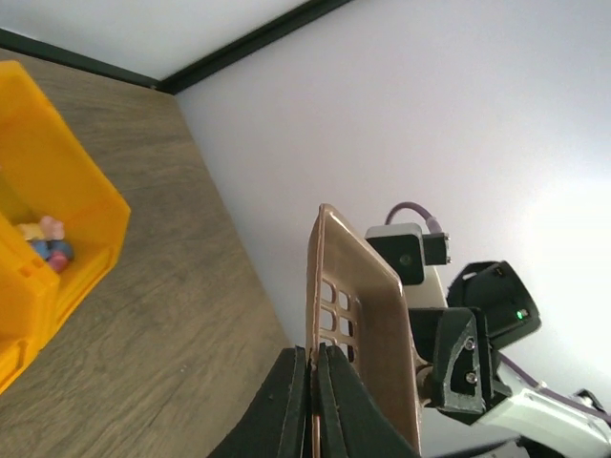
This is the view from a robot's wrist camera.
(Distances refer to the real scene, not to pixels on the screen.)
From the point at (541,184) to the point at (426,187) it is 21.5 cm.
Weighing the point at (124,203) against the point at (541,184) for camera distance, the nearer is the point at (124,203).
The real-world distance between the point at (122,310) and the point at (87,437) is approximately 12.4 cm.
Weighing the point at (455,80) against the point at (122,310) for camera distance, the nearer is the point at (122,310).
